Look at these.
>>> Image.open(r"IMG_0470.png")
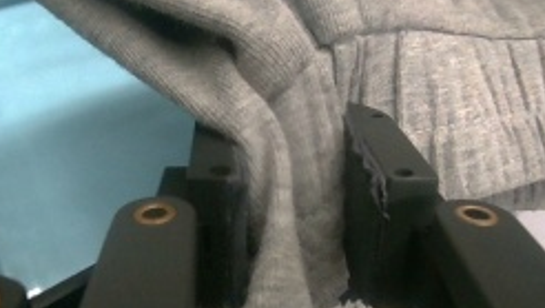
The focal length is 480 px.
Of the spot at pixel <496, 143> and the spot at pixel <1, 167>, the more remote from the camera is the spot at pixel <1, 167>.
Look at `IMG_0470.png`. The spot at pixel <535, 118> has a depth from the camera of 14.2 cm.
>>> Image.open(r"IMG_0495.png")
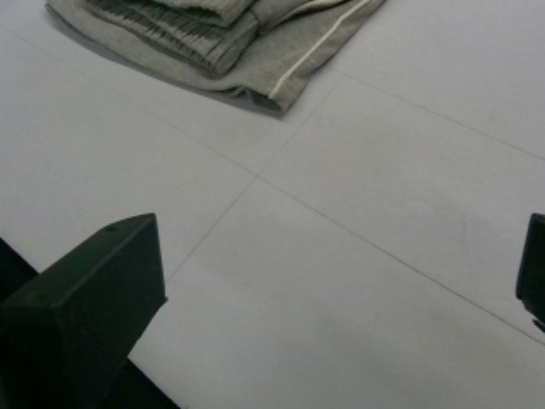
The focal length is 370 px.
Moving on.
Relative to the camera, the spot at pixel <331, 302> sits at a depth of 17.1 cm.
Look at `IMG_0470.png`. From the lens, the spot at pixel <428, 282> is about 8.0 cm away.
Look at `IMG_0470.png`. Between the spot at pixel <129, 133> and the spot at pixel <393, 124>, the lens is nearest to the spot at pixel <393, 124>.
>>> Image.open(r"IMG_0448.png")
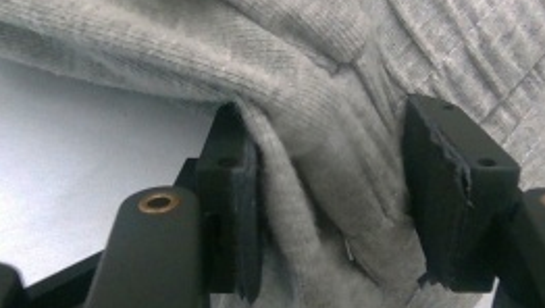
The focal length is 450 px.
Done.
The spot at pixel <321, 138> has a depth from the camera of 8.1 cm.
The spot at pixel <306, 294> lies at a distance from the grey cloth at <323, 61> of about 4.3 cm.
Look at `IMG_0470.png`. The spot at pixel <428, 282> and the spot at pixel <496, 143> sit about 6.6 cm from each other.
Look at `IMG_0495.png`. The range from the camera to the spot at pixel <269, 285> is 18.0 cm.
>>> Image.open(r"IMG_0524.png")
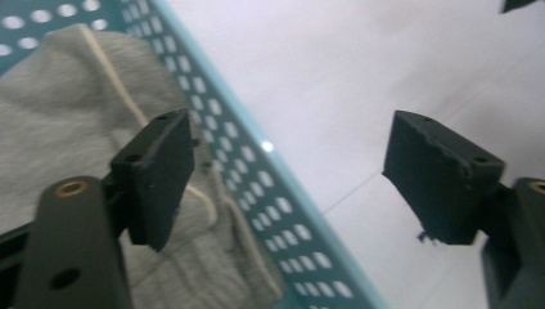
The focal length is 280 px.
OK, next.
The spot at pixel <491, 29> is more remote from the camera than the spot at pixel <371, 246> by 15.6 cm.
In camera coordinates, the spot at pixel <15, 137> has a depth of 14.4 cm.
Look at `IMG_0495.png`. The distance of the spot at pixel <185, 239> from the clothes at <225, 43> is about 12.4 cm.
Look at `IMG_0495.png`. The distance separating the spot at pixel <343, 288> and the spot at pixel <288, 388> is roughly 4.9 cm.
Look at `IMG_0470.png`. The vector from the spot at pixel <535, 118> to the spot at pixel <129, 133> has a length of 19.7 cm.
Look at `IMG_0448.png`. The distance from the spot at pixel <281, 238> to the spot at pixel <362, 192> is 1.8 cm.
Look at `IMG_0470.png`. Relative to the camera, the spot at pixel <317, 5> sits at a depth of 10.8 cm.
